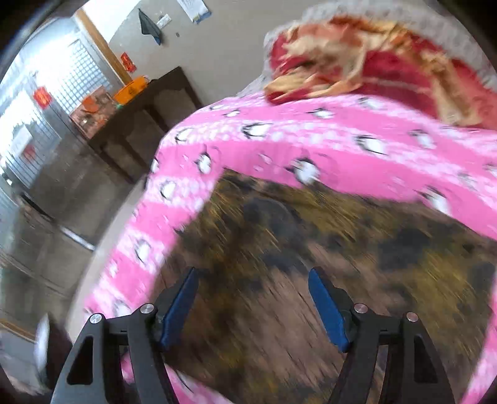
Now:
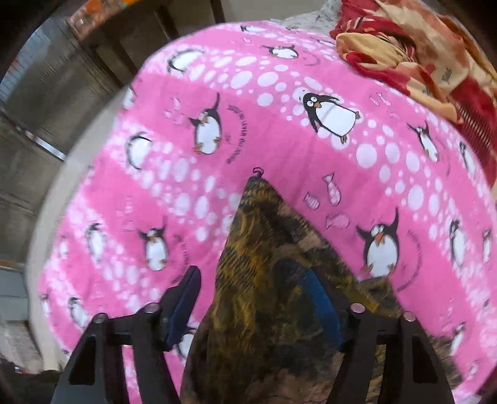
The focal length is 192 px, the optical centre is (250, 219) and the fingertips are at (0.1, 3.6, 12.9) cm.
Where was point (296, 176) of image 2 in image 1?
[246, 161]
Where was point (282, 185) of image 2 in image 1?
[239, 167]
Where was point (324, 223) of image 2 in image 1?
[267, 174]
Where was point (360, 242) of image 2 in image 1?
[290, 173]
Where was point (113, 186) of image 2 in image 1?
[153, 214]
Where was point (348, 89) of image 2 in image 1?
[266, 115]
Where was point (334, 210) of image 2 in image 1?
[270, 166]
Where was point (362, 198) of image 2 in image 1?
[282, 154]
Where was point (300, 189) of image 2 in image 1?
[250, 165]
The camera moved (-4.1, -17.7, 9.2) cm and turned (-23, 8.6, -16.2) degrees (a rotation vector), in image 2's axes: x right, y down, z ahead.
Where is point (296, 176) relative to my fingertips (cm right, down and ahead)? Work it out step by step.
In image 1: (246, 161)
Lens distortion: small
With the camera's turn undone = (246, 161) rotated by (23, -8.6, 16.2) degrees = (246, 56)
Shift in y = 56 - 176 = -120 px
Pixels from centre = 56 - 219 = -163 px
Depth = (focal length * move down - pixels from centre * move ahead) / shift = (192 * (-17.7) - (-163) * 9.2) / (-120) = (-3398.4 - (-1499.6)) / (-120) = -1898.8 / (-120) = 15.8 cm
Right of the camera ≈ 3.9 cm
Down from the camera ≈ -3.7 cm
From the fingertips = (right, down, depth) - fingertips = (3.9, -3.7, 15.8) - (0.1, 3.6, 12.9) = (3.8, -7.3, 2.9) cm
Is that point where the fingertips would close? no
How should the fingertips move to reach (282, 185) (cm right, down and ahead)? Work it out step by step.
In image 1: (239, 167)
Lens distortion: small
With the camera's turn undone = (239, 167) rotated by (23, -8.6, 16.2) degrees = (235, 61)
Shift in y = 61 - 185 = -124 px
Pixels from centre = 61 - 219 = -158 px
Depth = (focal length * move down - pixels from centre * move ahead) / shift = (192 * (-17.7) - (-158) * 9.2) / (-124) = (-3398.4 - (-1453.6)) / (-124) = -1944.8 / (-124) = 15.7 cm
Right of the camera = (x - centre x) * depth / focal length = (282 - 250) * 15.7 / 192 = 2.6 cm
Down from the camera = (y - centre y) * depth / focal length = (185 - 219) * 15.7 / 192 = -2.8 cm
From the fingertips = (right, down, depth) - fingertips = (2.6, -2.8, 15.7) - (0.1, 3.6, 12.9) = (2.5, -6.4, 2.8) cm
Is that point where the fingertips would close? no
